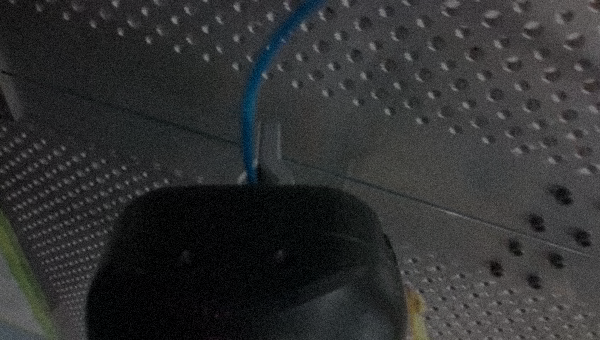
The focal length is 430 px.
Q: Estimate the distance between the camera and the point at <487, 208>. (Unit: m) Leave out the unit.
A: 0.298
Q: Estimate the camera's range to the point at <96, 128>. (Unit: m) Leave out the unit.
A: 0.357
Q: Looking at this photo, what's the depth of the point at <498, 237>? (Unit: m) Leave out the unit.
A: 0.313
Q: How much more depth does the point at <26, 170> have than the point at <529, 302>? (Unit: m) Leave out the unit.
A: 0.081
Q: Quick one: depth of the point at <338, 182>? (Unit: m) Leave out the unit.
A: 0.320
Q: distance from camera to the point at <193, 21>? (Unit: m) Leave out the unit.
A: 0.261
